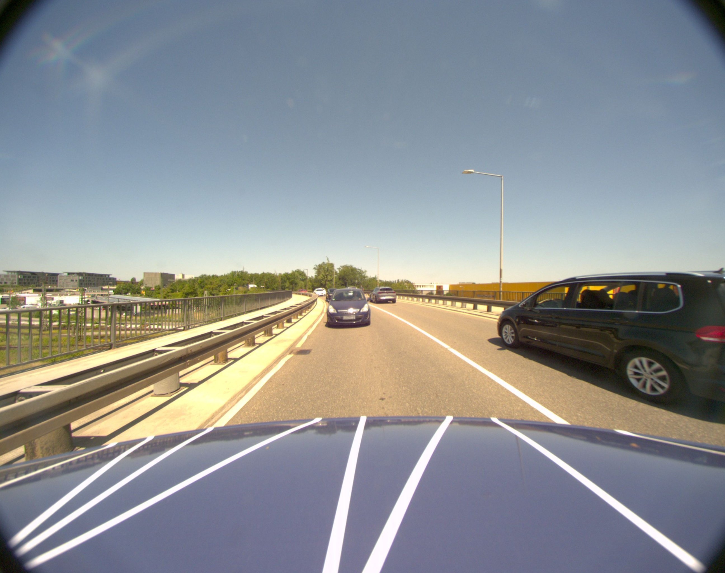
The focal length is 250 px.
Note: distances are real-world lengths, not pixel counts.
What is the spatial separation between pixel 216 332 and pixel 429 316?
9.63 m

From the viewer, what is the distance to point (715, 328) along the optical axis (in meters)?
2.54

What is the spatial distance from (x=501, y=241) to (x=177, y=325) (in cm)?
1730

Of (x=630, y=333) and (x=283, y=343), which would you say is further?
(x=283, y=343)

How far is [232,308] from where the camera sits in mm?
11172

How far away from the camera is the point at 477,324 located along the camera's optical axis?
10674 mm

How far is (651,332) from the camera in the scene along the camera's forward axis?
342 cm

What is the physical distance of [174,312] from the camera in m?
7.38

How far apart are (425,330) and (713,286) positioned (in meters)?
7.09

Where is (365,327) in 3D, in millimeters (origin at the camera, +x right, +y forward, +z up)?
(62, 10467, -1549)

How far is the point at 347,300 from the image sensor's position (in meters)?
12.4

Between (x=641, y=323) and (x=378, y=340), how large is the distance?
18.5ft

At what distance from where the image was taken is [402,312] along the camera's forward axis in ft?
51.7

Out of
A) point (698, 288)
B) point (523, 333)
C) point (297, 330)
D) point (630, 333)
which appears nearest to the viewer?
point (698, 288)

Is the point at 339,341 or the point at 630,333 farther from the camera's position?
the point at 339,341

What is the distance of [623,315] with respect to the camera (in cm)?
385

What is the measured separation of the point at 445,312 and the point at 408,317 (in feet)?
10.5

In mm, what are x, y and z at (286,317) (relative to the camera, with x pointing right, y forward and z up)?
(-2528, 8300, -917)

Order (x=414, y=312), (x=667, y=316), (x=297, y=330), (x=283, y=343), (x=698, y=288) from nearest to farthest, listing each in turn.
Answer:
(x=698, y=288), (x=667, y=316), (x=283, y=343), (x=297, y=330), (x=414, y=312)

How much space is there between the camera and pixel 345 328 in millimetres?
10012

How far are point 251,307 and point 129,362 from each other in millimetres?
8442

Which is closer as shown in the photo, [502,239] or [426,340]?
[426,340]

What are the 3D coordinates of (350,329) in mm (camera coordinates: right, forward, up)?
(-519, 9724, -1534)
